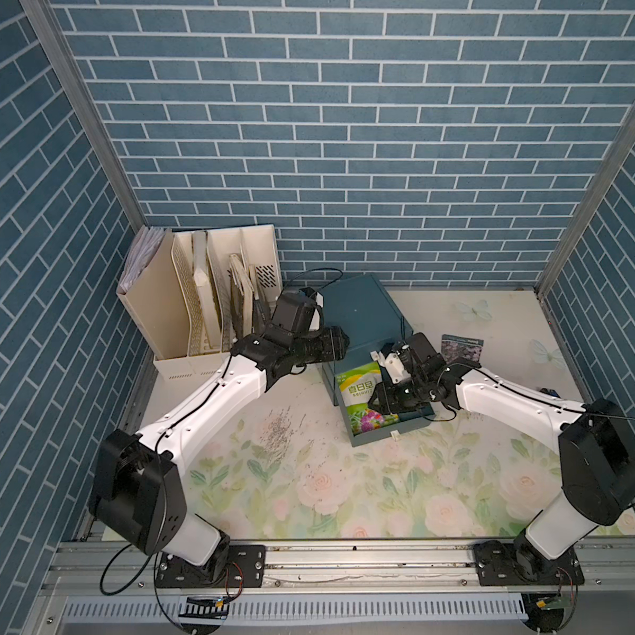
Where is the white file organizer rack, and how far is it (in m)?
(234, 277), 0.971 m
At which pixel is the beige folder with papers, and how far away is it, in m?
(151, 281), 0.847 m
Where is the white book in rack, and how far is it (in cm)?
(202, 274), 88.9 cm
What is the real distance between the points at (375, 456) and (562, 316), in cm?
73.7
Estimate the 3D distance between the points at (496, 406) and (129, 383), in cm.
93.5
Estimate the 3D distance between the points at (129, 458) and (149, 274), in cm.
49.5
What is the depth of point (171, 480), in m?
0.42
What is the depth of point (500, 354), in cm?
106.9
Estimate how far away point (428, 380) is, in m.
0.69
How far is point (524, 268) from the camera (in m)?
1.22
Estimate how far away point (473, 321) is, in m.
1.17
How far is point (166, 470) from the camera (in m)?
0.42
